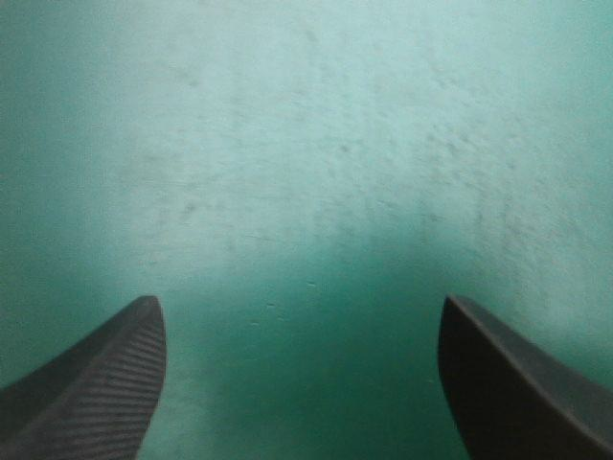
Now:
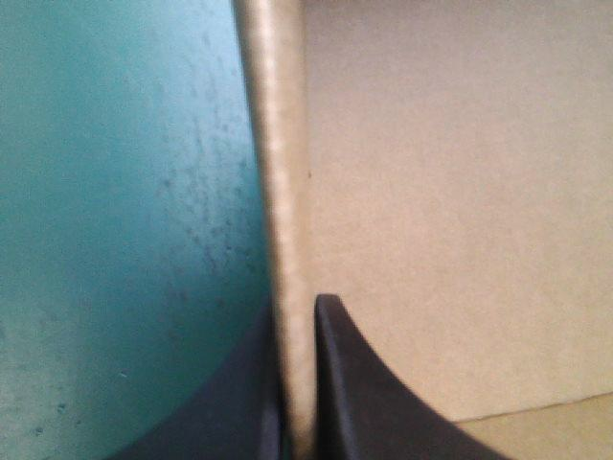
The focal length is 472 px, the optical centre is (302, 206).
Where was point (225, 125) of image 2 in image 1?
[380, 119]
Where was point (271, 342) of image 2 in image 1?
on the gripper
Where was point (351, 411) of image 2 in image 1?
on the gripper
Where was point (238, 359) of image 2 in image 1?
on the gripper
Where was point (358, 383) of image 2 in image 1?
on the gripper
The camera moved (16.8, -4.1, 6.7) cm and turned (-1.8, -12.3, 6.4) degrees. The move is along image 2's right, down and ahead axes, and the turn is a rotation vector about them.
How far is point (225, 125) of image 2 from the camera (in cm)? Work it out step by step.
In image 1: (380, 119)
Lens distortion: small
Without the rotation = (380, 119) rotated by (1.8, 12.3, -6.4) degrees = (478, 83)
Shift in x = 478 - 225 = 253 px
Pixels from centre = 478 - 302 = 176 px
Depth = (focal length * move right - pixels from centre * move ahead) / shift = (472 * 16.8 - 176 * 6.7) / 253 = (7929.6 - 1179.2) / 253 = 6750.4 / 253 = 26.7 cm
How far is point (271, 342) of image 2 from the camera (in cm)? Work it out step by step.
In image 1: it moves with the camera, so can't triangulate
Depth by eye ≈ 9.2 cm
